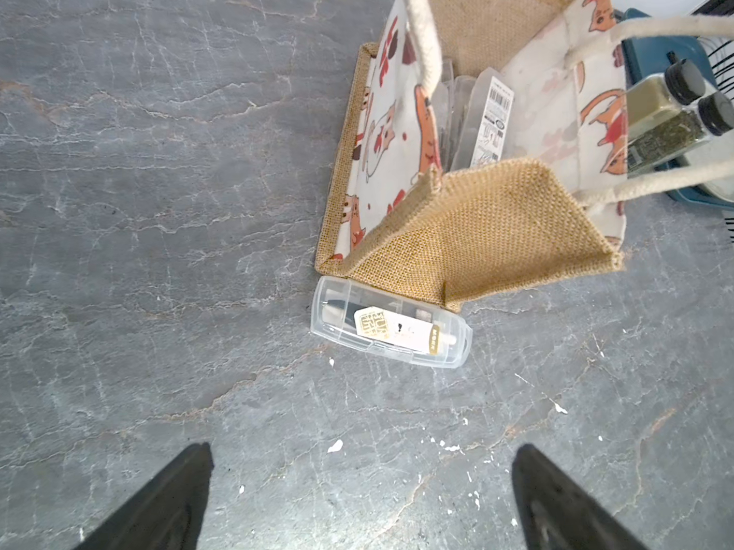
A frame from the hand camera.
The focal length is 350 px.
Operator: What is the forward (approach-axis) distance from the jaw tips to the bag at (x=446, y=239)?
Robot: 17.2 cm.
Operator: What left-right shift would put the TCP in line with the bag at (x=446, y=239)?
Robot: Right 6.2 cm.
